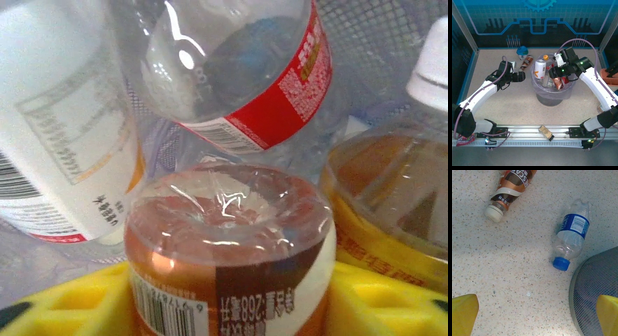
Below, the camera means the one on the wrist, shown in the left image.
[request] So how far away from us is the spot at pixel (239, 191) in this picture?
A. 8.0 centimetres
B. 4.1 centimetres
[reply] A
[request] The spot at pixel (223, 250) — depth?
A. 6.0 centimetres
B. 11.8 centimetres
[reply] A
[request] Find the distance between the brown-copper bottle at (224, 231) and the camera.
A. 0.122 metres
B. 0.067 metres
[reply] B
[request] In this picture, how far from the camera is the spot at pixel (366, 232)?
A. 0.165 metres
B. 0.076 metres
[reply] B
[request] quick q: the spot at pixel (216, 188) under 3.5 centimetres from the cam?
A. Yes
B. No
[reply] B
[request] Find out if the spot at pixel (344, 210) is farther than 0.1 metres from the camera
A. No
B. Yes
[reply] A
